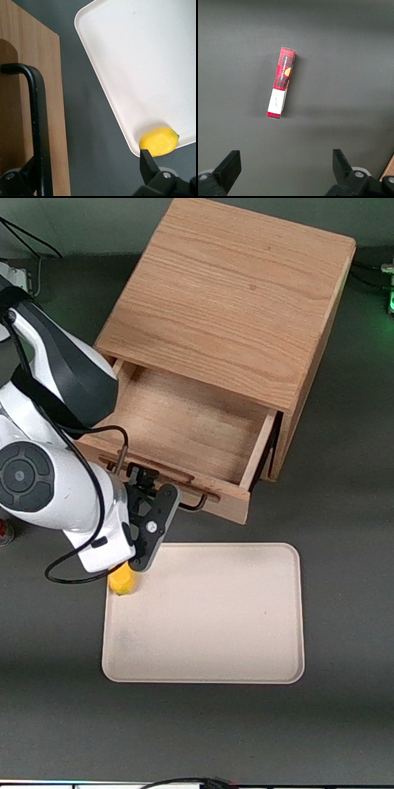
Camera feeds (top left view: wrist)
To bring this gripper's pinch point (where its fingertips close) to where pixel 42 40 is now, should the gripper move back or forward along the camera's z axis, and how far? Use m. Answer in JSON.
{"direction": "forward", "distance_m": 0.060}

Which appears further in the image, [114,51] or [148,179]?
[114,51]

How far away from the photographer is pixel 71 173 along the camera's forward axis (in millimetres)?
423

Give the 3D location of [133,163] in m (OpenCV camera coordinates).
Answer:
(0.086, 0.158, 0.375)

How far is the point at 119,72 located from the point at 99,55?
66 millimetres

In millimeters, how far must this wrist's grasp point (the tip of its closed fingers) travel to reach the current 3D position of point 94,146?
256

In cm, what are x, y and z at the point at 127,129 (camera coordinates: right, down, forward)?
(7.0, 7.6, 37.2)

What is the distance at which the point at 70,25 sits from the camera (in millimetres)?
400

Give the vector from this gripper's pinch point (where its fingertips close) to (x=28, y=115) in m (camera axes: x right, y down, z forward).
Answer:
(-0.064, -0.035, 0.006)

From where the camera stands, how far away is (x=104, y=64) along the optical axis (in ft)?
1.248

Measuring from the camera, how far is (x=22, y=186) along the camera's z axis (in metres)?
0.088

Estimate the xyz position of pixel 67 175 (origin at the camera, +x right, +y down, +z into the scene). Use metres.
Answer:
(-0.043, 0.107, 0.217)

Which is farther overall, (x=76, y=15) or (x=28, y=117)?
(x=76, y=15)

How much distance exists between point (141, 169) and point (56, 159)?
0.375ft

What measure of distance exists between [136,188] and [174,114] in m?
0.200

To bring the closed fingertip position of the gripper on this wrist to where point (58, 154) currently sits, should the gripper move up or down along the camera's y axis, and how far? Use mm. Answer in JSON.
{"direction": "down", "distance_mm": 20}

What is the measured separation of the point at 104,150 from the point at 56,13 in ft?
1.223

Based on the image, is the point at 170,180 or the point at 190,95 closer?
the point at 170,180

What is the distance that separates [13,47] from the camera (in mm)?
153

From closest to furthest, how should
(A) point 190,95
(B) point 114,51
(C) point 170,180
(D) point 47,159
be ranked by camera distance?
(C) point 170,180 < (D) point 47,159 < (A) point 190,95 < (B) point 114,51

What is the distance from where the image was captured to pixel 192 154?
33.8cm

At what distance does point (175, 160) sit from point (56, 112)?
0.292 m

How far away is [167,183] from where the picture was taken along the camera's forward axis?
0.284ft

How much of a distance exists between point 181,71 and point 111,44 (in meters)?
0.169

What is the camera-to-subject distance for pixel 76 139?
41.4 cm

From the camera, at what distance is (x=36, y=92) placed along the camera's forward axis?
4.69 inches

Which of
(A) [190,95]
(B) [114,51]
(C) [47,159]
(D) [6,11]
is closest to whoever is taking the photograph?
(C) [47,159]
